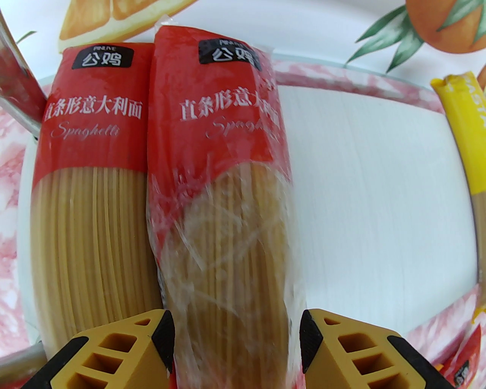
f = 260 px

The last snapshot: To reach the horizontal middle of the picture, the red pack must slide right.
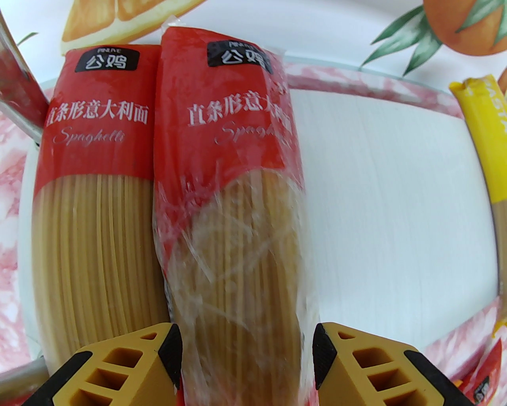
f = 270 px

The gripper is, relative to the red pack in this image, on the right.
